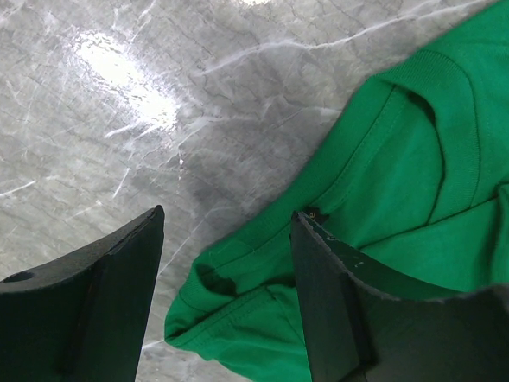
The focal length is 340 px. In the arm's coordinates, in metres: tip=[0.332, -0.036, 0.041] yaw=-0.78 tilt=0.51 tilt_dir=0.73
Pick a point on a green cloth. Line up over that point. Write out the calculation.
Green cloth: pixel (412, 175)
Spot straight below the gripper: (227, 188)
Offset right in the picture ≈ 0.093 m
Offset up in the picture ≈ 0.011 m
Picture right, in the arm's axes = (cos(yaw), sin(yaw)) = (cos(-0.78), sin(-0.78)) = (0.711, -0.703)
Picture up, in the arm's axes = (-sin(yaw), cos(yaw)) = (0.703, 0.711)
Move = offset right · picture right + offset up · picture up = 0.093 · (0.711, -0.703) + 0.011 · (0.703, 0.711) = (0.074, -0.058) m
Goal = tip + move = (0.332, -0.036) + (0.074, -0.058) = (0.406, -0.094) m
Length of the move = √(0.074² + (-0.058)²) = 0.094 m
Lined up before moving (within 0.02 m)? 0.094 ≥ 0.02, so no
